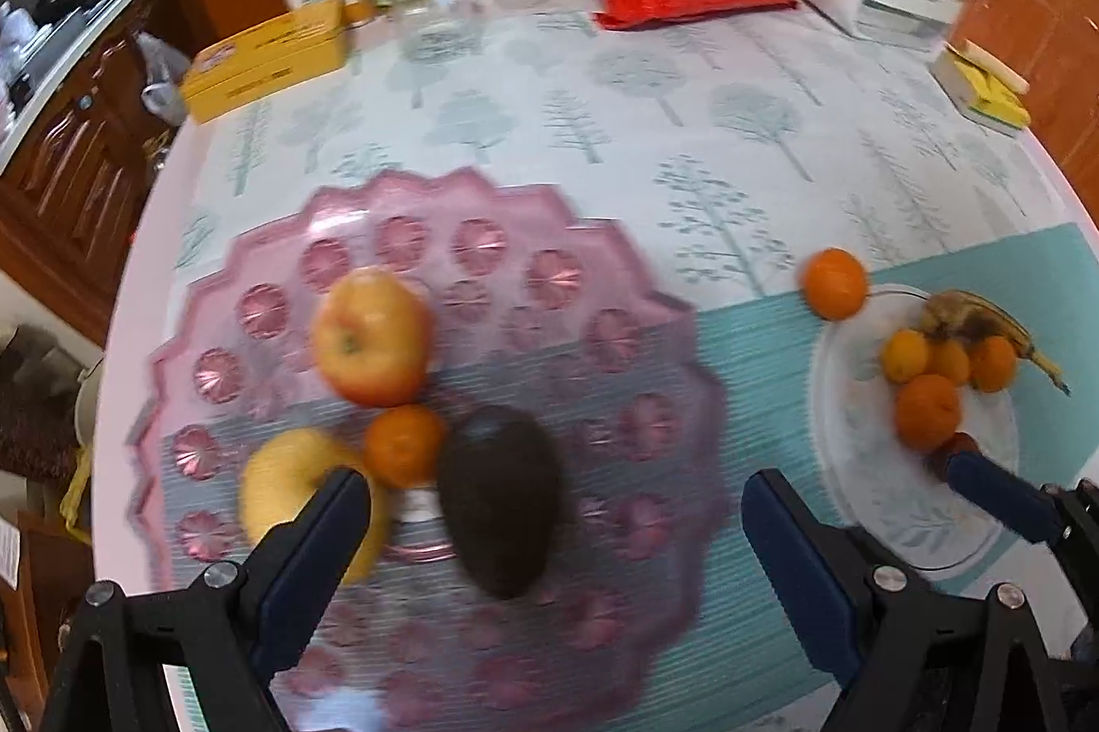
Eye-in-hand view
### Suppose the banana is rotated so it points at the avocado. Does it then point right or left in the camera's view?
left

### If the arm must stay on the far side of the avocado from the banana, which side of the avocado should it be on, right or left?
left

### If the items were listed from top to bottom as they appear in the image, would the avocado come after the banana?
yes

